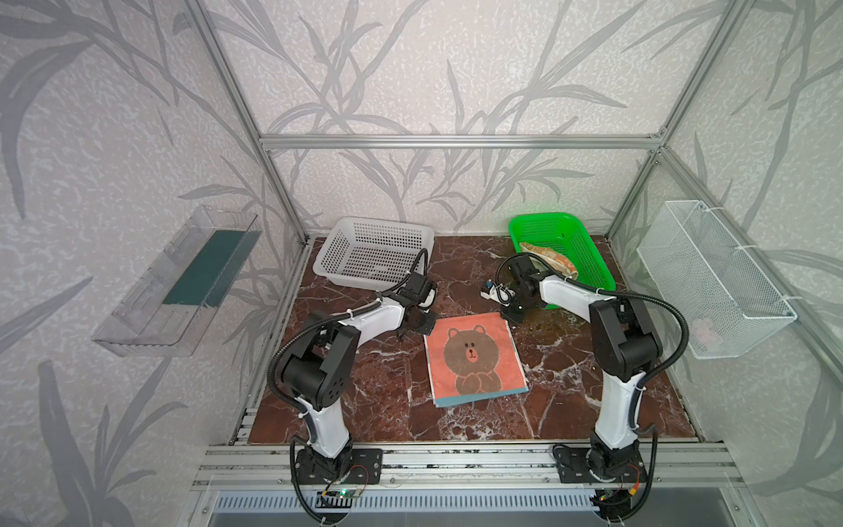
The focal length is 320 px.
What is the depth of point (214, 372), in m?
0.81
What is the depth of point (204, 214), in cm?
77.4
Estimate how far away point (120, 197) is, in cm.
57.1
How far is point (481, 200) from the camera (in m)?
1.17
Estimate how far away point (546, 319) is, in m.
1.01
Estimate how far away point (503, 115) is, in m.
0.94
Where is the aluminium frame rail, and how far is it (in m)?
(266, 141), 0.959 m
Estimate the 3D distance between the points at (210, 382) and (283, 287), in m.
0.41
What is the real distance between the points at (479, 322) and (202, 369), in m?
0.72
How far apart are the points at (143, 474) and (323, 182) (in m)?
0.85
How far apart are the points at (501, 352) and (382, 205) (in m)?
0.66
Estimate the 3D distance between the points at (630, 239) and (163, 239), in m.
1.36
